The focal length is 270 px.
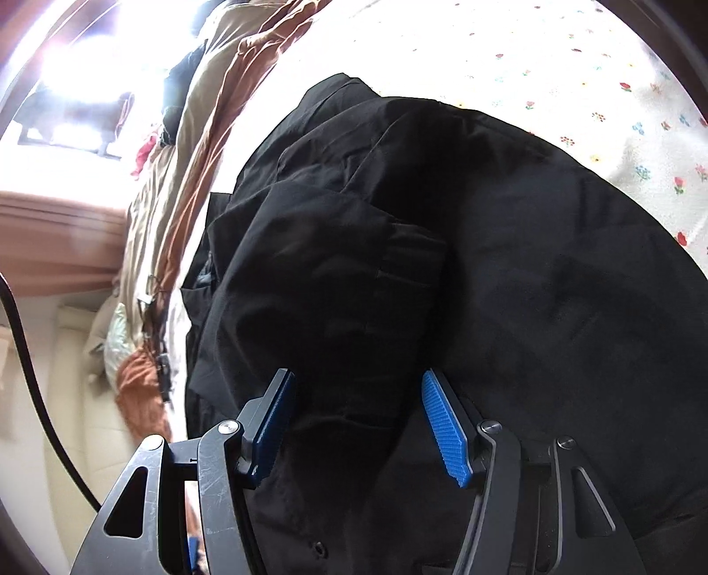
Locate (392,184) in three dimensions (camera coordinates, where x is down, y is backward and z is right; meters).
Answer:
(-0.055, -0.116, 0.016)

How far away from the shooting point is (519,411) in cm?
8.0

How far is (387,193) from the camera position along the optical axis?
11.7 centimetres

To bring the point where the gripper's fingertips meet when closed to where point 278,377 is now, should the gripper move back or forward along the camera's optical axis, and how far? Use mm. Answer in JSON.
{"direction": "back", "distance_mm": 21}

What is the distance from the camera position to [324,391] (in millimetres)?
120

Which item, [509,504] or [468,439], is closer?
[509,504]

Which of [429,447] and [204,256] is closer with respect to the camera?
[429,447]

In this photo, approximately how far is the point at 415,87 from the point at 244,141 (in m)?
0.331

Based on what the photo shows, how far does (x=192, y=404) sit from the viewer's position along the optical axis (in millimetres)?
336

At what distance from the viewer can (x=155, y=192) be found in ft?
2.733

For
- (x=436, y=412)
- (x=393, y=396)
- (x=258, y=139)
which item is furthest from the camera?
(x=258, y=139)

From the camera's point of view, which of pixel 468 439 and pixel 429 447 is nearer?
pixel 468 439

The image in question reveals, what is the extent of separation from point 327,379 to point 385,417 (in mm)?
32

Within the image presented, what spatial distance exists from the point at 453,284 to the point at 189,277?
1.363 feet

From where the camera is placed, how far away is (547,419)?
7.2 cm

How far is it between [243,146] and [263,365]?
397mm

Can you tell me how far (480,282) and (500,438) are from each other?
0.058 m

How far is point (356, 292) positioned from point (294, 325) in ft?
0.102

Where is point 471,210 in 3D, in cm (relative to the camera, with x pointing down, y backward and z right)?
(-4.0, -10.2, 4.8)

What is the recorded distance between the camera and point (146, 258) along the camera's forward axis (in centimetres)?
78.3

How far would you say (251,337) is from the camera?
0.118 metres

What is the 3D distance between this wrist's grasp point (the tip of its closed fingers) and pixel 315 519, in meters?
0.112

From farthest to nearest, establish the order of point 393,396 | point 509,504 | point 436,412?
point 393,396 > point 436,412 > point 509,504

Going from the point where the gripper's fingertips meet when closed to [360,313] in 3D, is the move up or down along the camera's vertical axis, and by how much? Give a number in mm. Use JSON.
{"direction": "up", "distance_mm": 33}

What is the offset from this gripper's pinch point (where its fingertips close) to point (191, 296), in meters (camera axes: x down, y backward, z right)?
(-0.050, -0.221, -0.244)

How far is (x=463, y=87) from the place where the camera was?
0.122 meters

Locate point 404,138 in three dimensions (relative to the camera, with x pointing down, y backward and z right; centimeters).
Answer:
(-8.0, -11.3, 2.3)
